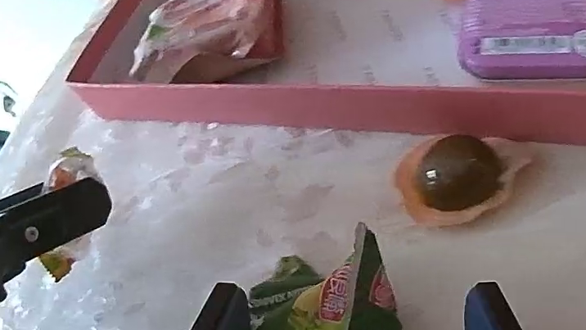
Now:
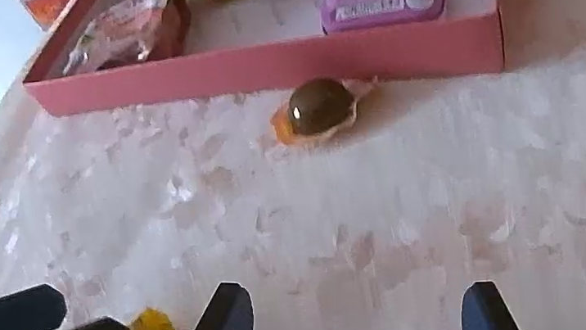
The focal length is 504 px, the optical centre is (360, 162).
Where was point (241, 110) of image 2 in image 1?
[348, 154]
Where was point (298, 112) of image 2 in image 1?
[433, 177]
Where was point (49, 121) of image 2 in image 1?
[98, 124]
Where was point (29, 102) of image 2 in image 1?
[74, 98]
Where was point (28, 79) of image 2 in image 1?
[74, 73]
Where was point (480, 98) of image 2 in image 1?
out of view
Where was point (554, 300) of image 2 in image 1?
out of view
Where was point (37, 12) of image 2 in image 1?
out of view
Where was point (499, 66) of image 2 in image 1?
out of view
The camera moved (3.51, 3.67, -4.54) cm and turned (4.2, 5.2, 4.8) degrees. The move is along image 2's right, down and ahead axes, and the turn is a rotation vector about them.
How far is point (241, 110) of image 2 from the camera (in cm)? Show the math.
Same point in image 1: (348, 154)
Lens distortion: small
With the camera's turn undone = (348, 154) rotated by (-4.2, -5.2, -4.8) degrees = (303, 194)
Shift in y = 194 − 110 = 84 px
Pixels from centre = 194 − 162 = 32 px
Depth = (focal length × move down − pixels from centre × move ahead) / shift = (504 × 3.67 − 32 × (-4.54)) / 84 = (1849.68 − (-145.28)) / 84 = 1994.96 / 84 = 23.7 cm
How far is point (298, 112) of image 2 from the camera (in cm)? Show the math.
Same point in image 1: (433, 177)
Lens distortion: small
With the camera's turn undone = (433, 177) rotated by (-4.2, -5.2, -4.8) degrees = (390, 210)
Shift in y = 210 − 112 = 98 px
Pixels from centre = 210 − 162 = 48 px
Depth = (focal length × move down − pixels from centre × move ahead) / shift = (504 × 3.67 − 48 × (-4.54)) / 98 = (1849.68 − (-217.92)) / 98 = 2067.6 / 98 = 21.1 cm
